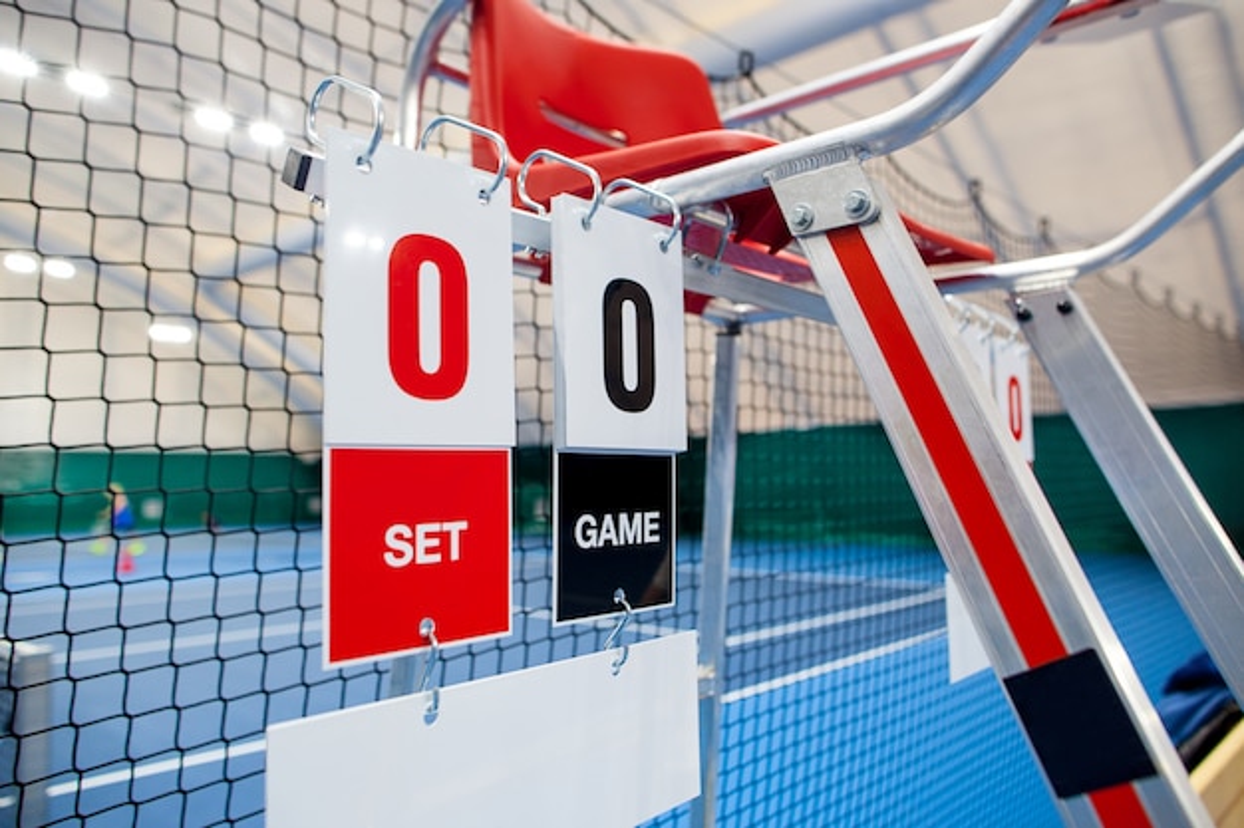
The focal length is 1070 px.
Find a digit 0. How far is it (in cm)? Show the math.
Location: (420, 314)
Edge pixels: (422, 235), (432, 398)
Size in pixels = sqrt((432 - 422)^2 + (398 - 235)^2) = 163 px
True size ≈ 9.8 cm
Distance = focal length * true size / size in pixels = 1070 * 9.8 / 163 = 64.3 cm
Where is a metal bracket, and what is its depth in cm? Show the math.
Location: (831, 207)
Edge pixels: (785, 209), (871, 191)
Size in pixels = sqrt((871 - 785)^2 + (209 - 191)^2) = 88 px
True size ≈ 5.9 cm
Distance = focal length * true size / size in pixels = 1070 * 5.9 / 88 = 71.7 cm
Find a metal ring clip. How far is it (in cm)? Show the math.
Location: (428, 668)
Edge pixels: (430, 618), (430, 723)
Size in pixels = 723 - 618 = 105 px
True size ≈ 6.2 cm
Distance = focal length * true size / size in pixels = 1070 * 6.2 / 105 = 63.2 cm
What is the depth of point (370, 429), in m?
0.609
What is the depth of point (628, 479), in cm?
76.5
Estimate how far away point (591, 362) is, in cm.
72.1
